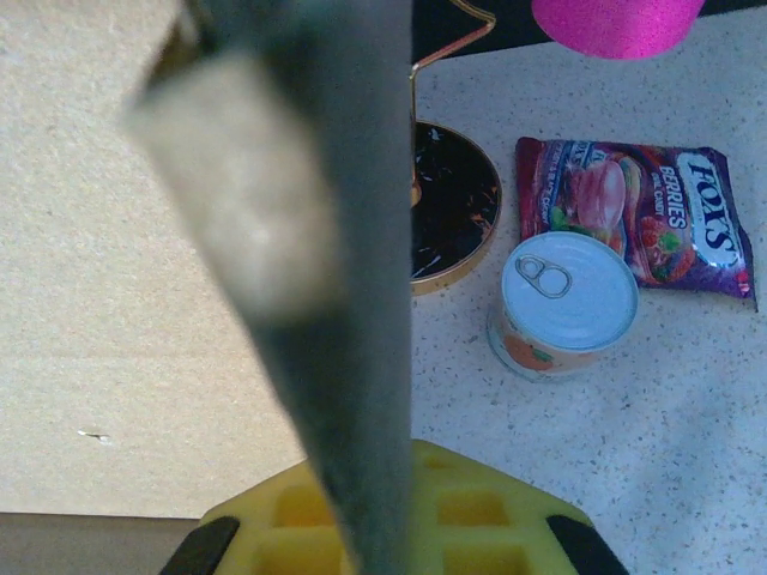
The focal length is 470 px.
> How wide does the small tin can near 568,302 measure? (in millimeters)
70 millimeters
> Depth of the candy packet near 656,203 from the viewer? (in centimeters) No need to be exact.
32 centimeters
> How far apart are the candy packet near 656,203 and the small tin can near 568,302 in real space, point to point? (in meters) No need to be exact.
0.12 meters
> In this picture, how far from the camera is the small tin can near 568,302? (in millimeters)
259 millimeters
